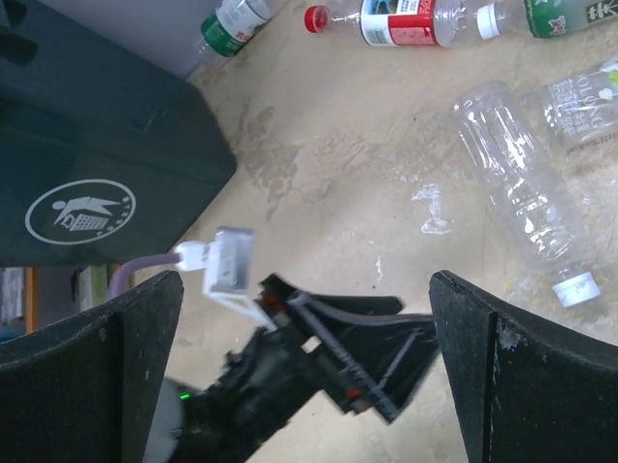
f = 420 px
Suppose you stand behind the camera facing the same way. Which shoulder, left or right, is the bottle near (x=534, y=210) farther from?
left
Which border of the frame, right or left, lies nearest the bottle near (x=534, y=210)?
right
